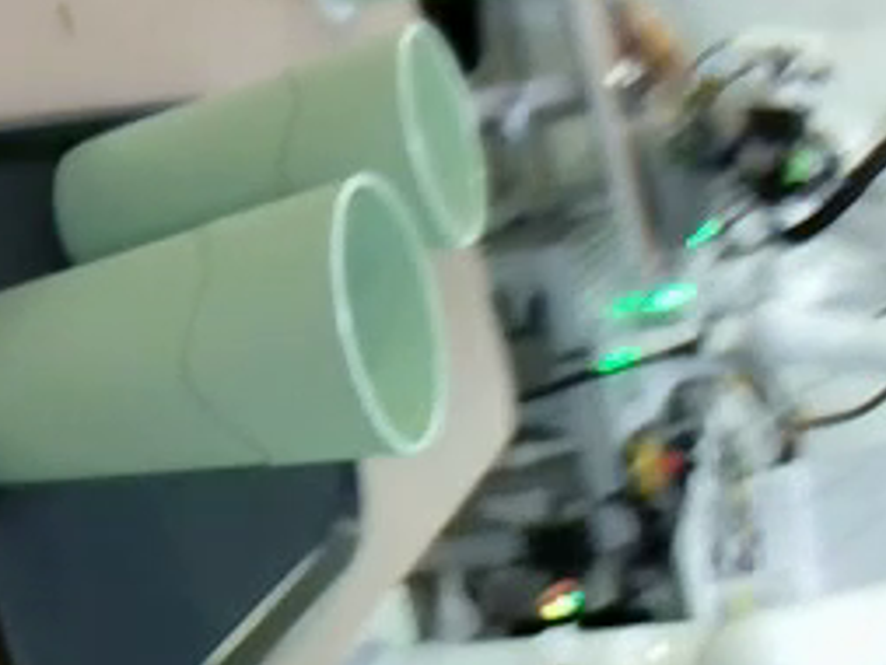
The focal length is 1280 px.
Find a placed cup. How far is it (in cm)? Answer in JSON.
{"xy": [386, 106], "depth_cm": 43.0}
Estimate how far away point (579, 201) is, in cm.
251.7
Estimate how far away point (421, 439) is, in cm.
39.2
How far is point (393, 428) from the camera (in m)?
0.399
